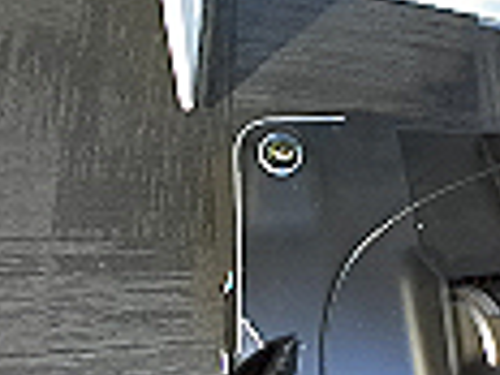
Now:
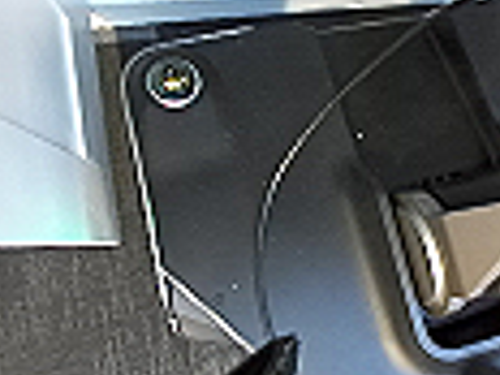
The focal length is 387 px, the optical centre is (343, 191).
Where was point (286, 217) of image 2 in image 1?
[355, 292]
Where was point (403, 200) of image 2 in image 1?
[461, 294]
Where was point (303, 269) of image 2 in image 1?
[363, 341]
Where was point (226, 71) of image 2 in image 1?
[322, 152]
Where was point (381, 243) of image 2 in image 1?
[435, 330]
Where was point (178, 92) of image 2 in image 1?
[282, 161]
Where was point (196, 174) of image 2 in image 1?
[284, 237]
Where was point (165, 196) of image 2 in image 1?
[256, 251]
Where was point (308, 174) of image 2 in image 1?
[378, 255]
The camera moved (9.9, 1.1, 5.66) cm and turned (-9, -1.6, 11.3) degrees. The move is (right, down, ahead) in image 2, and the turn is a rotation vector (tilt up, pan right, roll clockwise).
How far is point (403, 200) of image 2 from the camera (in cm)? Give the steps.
Match in image 1: (461, 294)
Lens distortion: small
With the camera's turn undone = (461, 294) rotated by (9, 1.6, -11.3) degrees = (482, 207)
Disparity in x = 482 - 403 = 79 px
Pixels from centre = 482 - 343 = 139 px
Depth = (focal length × move right - pixels from centre × move ahead) / disparity = (387 × 9.9 - 139 × 5.66) / 79 = (3831.3 - 786.74) / 79 = 3044.56 / 79 = 38.5 cm
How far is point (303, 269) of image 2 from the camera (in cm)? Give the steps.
Match in image 1: (363, 341)
Lens distortion: small
With the camera's turn undone = (363, 341) rotated by (9, 1.6, -11.3) degrees = (395, 268)
Disparity in x = 395 - 303 = 92 px
Pixels from centre = 395 - 343 = 52 px
Depth = (focal length × move right - pixels from centre × move ahead) / disparity = (387 × 9.9 - 52 × 5.66) / 92 = (3831.3 - 294.32) / 92 = 3536.98 / 92 = 38.4 cm
